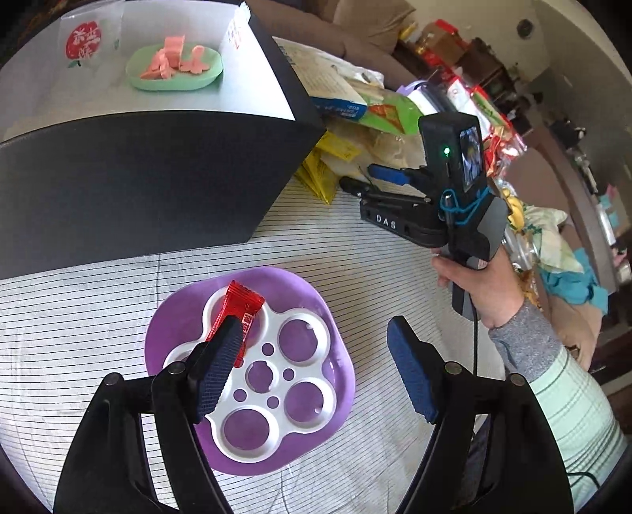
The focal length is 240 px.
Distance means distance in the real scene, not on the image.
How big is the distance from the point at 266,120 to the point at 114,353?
157 millimetres

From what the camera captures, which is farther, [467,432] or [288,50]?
[288,50]

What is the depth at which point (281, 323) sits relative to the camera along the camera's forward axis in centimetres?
15.1

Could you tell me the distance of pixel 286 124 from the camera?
8.7 cm

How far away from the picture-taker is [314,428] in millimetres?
132

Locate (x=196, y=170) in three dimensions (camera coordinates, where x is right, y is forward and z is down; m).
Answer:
(-0.050, 0.091, -0.036)

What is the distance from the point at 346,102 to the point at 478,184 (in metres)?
0.162

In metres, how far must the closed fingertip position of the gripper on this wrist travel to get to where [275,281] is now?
0.045

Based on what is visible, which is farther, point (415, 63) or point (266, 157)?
point (415, 63)

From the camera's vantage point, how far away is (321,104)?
8.90 inches

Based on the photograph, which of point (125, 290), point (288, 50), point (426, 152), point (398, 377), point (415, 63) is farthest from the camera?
point (415, 63)

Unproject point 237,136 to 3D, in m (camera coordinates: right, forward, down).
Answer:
(-0.029, 0.083, -0.045)

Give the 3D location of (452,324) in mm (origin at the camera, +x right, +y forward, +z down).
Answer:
(191, 286, 97)

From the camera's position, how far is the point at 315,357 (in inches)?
6.12

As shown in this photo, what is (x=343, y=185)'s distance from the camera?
0.845ft

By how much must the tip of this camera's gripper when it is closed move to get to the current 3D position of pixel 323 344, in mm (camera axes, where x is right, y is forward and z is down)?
(7, 29, 27)

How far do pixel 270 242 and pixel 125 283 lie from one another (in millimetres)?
118

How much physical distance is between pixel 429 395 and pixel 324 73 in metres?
0.344

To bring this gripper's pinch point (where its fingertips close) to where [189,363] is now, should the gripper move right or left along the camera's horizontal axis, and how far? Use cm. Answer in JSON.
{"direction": "left", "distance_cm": 4.5}

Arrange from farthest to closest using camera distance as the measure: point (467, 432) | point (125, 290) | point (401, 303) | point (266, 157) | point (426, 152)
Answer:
1. point (401, 303)
2. point (426, 152)
3. point (125, 290)
4. point (266, 157)
5. point (467, 432)

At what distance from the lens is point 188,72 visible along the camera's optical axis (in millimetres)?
222

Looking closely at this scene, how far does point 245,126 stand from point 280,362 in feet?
0.431

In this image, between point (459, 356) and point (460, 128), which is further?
point (459, 356)

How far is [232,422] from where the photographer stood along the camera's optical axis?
121 millimetres

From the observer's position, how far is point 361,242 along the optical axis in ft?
0.830

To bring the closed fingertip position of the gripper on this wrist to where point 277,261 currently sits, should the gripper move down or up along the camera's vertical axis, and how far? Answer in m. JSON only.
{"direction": "up", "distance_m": 0.029}

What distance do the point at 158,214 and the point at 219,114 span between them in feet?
0.220
